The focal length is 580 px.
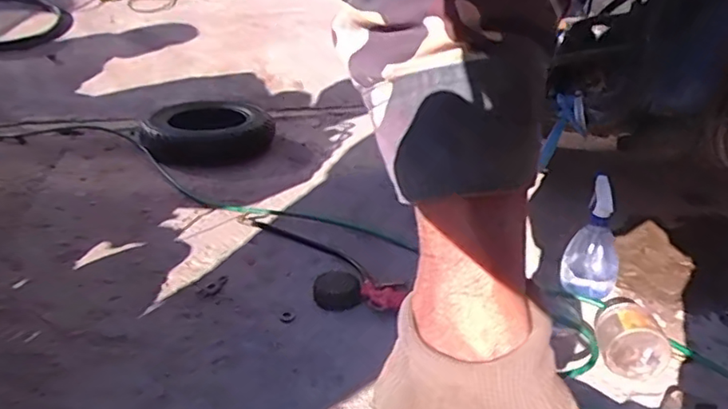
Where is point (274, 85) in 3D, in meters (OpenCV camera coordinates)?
(-0.292, -0.385, 1.893)

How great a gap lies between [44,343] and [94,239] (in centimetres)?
30.0

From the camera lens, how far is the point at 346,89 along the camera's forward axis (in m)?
1.890

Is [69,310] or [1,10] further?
[1,10]

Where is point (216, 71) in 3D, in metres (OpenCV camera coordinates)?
(-0.485, -0.438, 1.921)

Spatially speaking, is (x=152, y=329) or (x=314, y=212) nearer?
(x=152, y=329)

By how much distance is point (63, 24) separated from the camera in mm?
2093

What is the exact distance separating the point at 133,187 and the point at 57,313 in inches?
18.68

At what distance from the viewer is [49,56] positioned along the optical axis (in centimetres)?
185.8

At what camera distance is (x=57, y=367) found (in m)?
0.761

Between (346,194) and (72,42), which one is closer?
(346,194)

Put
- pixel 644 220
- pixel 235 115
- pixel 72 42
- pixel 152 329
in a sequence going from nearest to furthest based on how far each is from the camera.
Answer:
pixel 152 329, pixel 644 220, pixel 235 115, pixel 72 42

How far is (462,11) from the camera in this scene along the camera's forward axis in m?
0.230

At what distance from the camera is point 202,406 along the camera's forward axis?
2.347ft

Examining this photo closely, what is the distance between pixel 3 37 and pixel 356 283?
1623 millimetres

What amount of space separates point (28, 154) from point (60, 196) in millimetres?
263

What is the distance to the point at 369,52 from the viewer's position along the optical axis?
26.0 cm

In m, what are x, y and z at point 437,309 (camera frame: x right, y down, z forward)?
(0.031, 0.044, 0.243)

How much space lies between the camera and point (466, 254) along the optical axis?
0.234 m

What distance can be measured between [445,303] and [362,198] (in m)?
1.046

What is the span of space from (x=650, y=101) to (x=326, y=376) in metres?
0.586

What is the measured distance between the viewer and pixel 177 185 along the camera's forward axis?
129.5 centimetres

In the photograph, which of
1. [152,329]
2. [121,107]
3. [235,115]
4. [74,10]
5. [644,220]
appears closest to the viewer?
[152,329]
